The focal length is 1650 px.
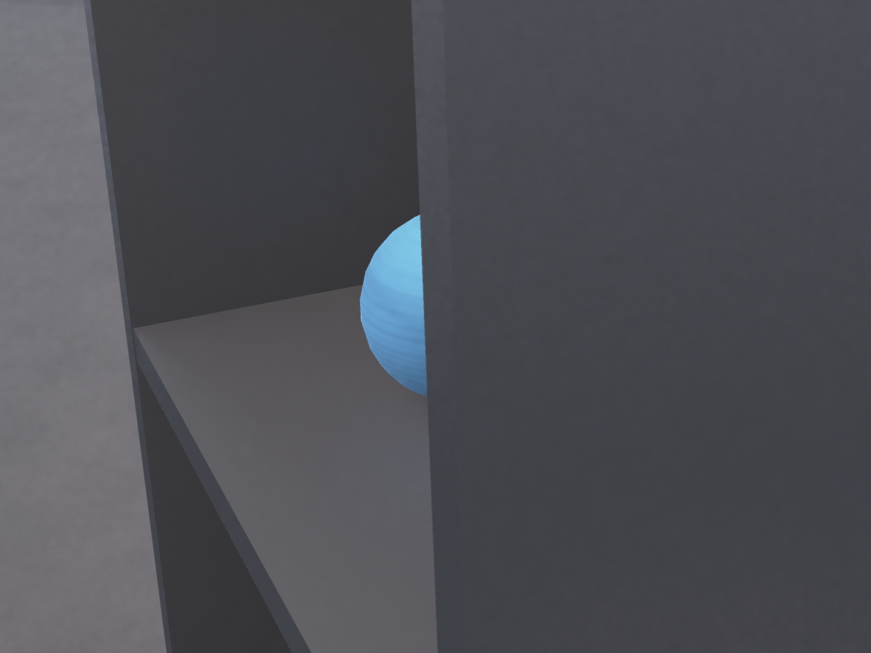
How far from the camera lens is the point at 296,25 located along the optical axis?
0.52 m

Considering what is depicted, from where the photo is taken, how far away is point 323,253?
1.808 feet

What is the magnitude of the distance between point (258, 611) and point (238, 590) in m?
0.01

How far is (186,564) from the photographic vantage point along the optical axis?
57.9cm

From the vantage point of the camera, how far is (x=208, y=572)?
0.58 metres

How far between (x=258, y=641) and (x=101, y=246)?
0.68 meters

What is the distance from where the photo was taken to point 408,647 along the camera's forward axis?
0.38 meters

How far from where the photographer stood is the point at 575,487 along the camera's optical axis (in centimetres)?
26.2

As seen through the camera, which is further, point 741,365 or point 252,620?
point 252,620

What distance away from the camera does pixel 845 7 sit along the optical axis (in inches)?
9.64

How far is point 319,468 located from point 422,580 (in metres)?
0.06

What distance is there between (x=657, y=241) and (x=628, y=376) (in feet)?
0.07

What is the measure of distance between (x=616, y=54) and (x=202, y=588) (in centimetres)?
39.1

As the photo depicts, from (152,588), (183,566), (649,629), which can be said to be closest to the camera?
(649,629)

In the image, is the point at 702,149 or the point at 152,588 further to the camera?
the point at 152,588

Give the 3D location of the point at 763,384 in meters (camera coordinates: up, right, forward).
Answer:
(-0.009, 0.053, 0.268)

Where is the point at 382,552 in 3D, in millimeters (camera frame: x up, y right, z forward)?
(-56, -13, 412)

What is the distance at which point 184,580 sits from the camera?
1.907ft

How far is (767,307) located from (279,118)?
29.1 centimetres

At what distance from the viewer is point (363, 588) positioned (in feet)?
1.31

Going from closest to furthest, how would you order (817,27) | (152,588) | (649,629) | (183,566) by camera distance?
(817,27)
(649,629)
(183,566)
(152,588)

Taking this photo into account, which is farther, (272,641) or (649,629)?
(272,641)

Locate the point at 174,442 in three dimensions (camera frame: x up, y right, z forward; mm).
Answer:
(-39, -88, 558)
